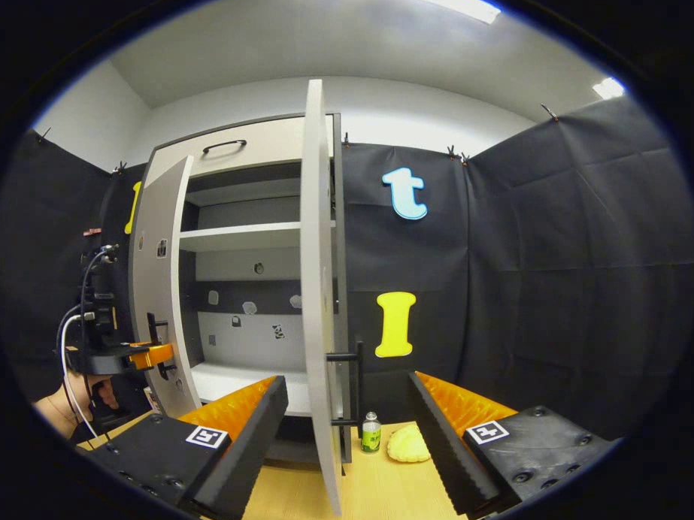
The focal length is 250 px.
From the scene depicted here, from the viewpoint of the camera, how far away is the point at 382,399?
892 millimetres

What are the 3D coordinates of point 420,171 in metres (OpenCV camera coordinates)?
(0.349, -0.477, 1.036)

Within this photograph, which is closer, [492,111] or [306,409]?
[306,409]

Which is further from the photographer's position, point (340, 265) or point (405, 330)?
point (405, 330)

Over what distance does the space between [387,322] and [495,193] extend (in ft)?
2.60

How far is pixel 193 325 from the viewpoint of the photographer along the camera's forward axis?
640mm

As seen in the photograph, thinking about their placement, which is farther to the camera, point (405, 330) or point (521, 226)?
point (405, 330)

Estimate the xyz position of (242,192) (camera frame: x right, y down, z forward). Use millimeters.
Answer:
(-298, -222, 622)

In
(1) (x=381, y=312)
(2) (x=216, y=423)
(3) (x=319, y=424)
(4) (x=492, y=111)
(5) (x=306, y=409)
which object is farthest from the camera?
(4) (x=492, y=111)

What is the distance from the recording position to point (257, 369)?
0.65m

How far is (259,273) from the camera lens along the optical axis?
70.9cm

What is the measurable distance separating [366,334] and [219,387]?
59.2 centimetres

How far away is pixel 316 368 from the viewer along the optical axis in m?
0.17

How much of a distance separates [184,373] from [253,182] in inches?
19.65

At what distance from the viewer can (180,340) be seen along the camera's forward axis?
0.29m

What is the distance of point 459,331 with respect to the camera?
950mm

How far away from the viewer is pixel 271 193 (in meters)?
0.66

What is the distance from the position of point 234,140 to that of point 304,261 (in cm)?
48.0

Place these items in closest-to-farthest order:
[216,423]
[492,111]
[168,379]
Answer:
[216,423] → [168,379] → [492,111]

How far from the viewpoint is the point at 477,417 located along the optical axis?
7.3cm

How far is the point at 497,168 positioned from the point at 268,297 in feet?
3.65

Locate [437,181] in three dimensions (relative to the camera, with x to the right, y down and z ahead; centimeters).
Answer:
(43.3, -42.8, 103.6)

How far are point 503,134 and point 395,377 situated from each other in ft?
6.06
